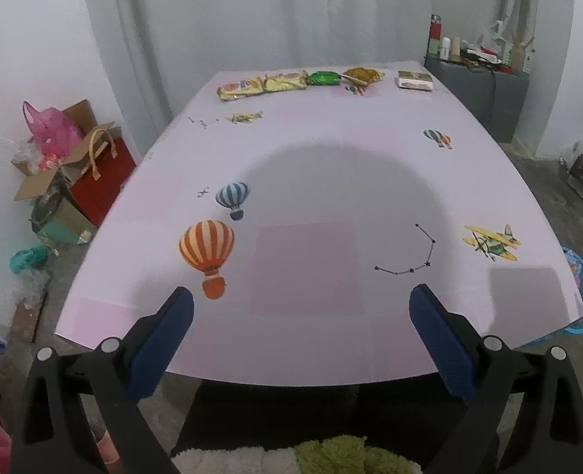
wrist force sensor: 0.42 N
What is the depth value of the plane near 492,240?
8.7 inches
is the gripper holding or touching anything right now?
No, the fingers are open with nothing between them.
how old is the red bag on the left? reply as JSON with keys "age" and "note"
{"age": null, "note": "can't tell from a photo"}
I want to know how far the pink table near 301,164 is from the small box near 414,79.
13.5 inches
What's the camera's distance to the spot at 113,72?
31.7 inches
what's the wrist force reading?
0.42 N
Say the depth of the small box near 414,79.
17.2 inches
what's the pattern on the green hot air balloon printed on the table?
It's orange and cream striped, not green.
